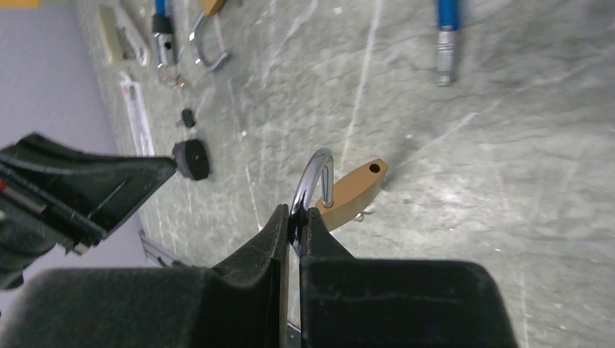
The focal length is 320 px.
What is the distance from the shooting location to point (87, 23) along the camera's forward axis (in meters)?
0.615

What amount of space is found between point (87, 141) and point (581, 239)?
84.1 cm

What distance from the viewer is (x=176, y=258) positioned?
664 millimetres

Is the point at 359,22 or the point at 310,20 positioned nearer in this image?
the point at 359,22

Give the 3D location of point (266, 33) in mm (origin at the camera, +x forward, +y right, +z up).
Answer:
(292, -43, 129)

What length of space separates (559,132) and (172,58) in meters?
0.422

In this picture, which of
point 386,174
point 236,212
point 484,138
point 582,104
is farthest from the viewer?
point 236,212

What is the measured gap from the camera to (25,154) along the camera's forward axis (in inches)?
9.42

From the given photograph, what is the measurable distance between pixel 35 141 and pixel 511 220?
36.9 centimetres

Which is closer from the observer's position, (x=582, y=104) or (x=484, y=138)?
(x=582, y=104)

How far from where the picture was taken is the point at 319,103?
0.273 meters

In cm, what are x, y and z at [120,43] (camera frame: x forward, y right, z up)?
(44.0, -27.2, 18.2)

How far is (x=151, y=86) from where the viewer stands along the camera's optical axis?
49.7cm

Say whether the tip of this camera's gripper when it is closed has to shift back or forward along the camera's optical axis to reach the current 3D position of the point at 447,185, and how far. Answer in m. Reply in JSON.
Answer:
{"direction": "forward", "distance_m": 0.068}

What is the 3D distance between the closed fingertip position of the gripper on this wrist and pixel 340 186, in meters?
0.068

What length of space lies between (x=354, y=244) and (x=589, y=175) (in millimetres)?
182

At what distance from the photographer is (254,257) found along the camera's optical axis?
3.33 inches

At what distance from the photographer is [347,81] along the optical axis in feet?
0.814

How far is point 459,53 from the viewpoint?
0.188 m

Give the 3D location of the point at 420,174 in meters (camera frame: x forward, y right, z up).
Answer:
(0.228, 0.078, -0.001)

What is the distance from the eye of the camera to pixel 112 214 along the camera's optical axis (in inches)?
10.78

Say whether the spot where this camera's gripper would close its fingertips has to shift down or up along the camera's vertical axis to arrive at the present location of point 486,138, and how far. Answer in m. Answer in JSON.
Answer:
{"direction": "up", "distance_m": 0.040}

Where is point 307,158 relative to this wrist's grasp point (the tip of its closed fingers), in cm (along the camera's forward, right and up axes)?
(15.5, 0.0, 3.2)

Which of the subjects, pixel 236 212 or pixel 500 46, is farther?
pixel 236 212

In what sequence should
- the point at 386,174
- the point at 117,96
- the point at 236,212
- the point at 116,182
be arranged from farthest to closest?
the point at 117,96, the point at 236,212, the point at 116,182, the point at 386,174

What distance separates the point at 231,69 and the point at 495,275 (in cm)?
31.0

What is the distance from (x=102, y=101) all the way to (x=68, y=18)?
174mm
